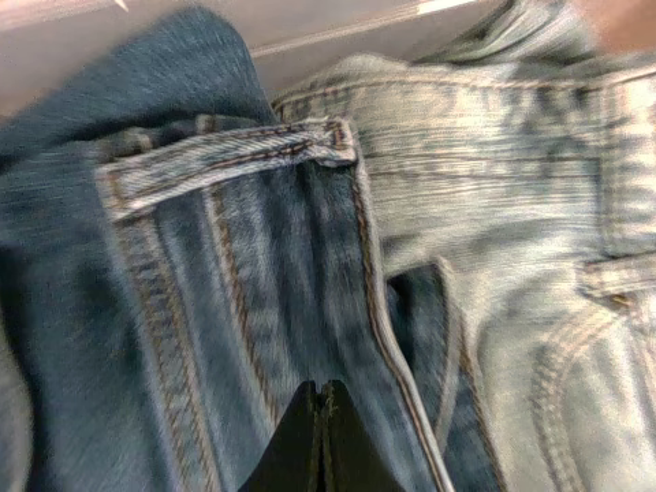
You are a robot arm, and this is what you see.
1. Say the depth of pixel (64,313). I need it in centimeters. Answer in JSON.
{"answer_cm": 11.6}
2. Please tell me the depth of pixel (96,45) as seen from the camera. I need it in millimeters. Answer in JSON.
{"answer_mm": 127}
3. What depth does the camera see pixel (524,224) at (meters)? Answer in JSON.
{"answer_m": 0.166}
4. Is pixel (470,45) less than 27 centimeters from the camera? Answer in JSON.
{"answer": true}
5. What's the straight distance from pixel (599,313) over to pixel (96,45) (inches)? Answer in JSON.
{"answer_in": 7.6}
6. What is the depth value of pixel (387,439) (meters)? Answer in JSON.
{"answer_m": 0.119}
